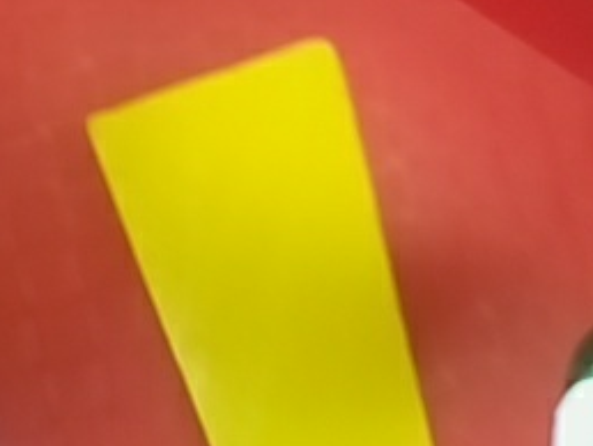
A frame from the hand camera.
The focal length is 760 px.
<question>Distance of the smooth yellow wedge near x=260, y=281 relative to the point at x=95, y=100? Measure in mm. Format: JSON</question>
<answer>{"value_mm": 38}</answer>
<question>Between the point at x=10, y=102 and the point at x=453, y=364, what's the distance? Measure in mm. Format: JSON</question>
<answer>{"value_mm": 77}</answer>
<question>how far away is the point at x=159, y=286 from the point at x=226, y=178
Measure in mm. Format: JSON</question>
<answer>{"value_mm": 16}</answer>
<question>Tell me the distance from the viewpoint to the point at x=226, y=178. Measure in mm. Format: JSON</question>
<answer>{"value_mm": 91}</answer>
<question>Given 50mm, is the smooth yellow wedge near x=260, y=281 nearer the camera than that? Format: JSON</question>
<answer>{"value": false}</answer>
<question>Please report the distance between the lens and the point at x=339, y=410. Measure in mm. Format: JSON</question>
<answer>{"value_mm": 106}</answer>
